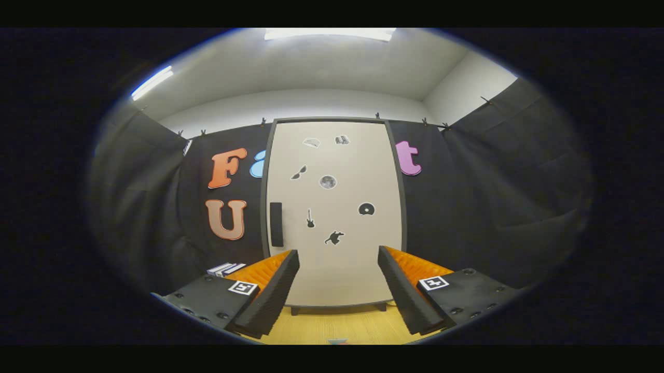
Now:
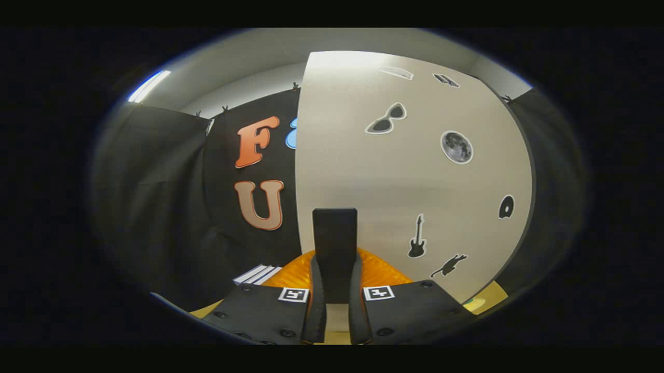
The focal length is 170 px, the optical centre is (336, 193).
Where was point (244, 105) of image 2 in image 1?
[219, 132]
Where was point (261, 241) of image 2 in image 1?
[223, 249]
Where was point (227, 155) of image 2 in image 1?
[201, 176]
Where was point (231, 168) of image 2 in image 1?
[203, 188]
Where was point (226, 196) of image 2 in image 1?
[196, 211]
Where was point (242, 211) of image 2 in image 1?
[210, 223]
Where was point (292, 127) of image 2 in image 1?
[256, 160]
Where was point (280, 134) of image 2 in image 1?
[246, 164]
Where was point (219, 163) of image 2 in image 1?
[193, 182]
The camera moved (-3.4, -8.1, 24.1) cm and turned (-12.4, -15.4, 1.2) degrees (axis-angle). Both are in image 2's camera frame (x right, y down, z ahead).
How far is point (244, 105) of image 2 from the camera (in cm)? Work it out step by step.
In image 1: (219, 132)
Lens distortion: too large to triangulate
Depth ~ 85.3 cm
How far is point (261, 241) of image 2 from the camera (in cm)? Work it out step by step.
In image 1: (223, 249)
Lens distortion: too large to triangulate
Depth ~ 80.5 cm
